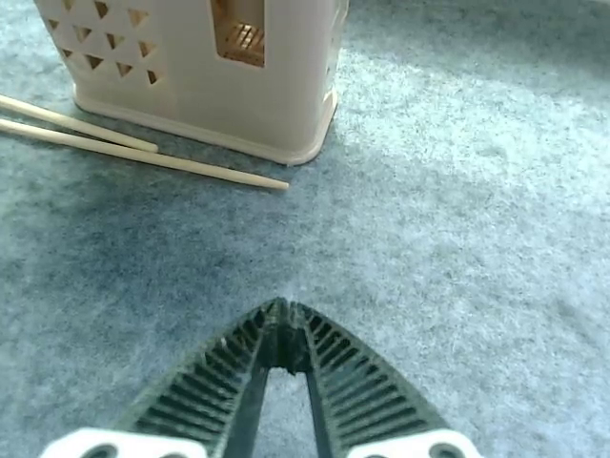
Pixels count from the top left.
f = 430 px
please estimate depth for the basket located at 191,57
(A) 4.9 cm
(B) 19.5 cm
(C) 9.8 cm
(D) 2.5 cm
B
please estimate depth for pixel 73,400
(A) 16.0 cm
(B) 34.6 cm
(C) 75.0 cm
A
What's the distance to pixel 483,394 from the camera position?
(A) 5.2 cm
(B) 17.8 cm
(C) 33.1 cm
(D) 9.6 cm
B
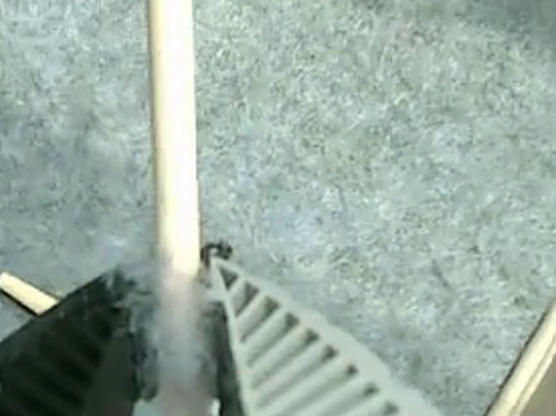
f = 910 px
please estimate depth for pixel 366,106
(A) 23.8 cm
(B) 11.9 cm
A
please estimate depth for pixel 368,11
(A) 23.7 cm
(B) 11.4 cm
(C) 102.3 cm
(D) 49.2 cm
A
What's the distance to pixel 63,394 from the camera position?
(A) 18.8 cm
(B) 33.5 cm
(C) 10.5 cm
C
